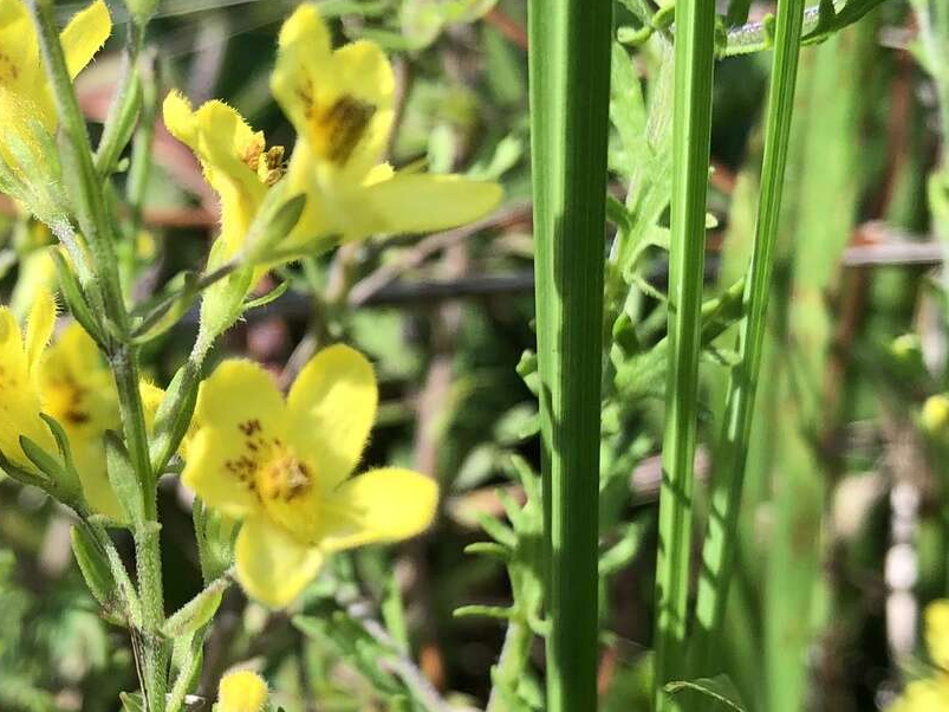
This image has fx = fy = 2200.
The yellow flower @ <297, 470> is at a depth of 117 mm.
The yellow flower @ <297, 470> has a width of 12 mm.
